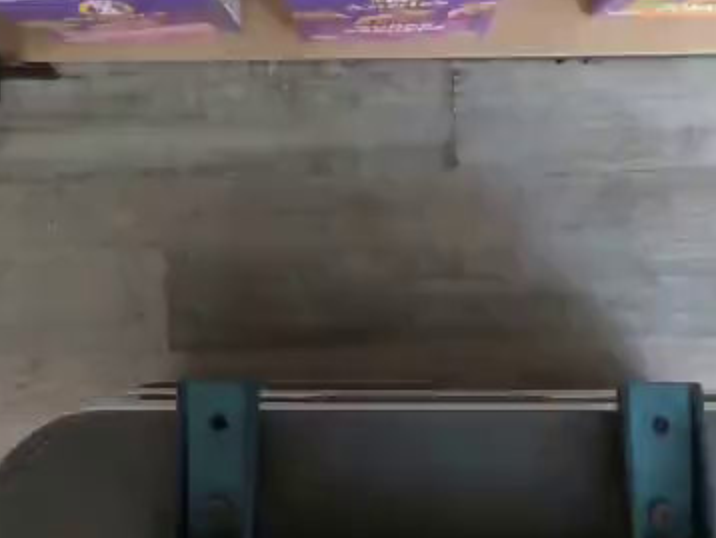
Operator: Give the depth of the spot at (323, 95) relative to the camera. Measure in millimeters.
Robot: Roughly 999 millimeters.
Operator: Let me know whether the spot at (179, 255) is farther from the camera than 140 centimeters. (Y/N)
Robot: N
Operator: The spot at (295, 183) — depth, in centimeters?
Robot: Somewhere near 100.2 centimeters.
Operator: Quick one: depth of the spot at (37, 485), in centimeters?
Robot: Maybe 67.1 centimeters.
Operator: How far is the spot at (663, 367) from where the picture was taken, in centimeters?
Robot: Approximately 99.8 centimeters.
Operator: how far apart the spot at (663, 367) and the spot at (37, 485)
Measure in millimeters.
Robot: Best guess: 540 millimeters.
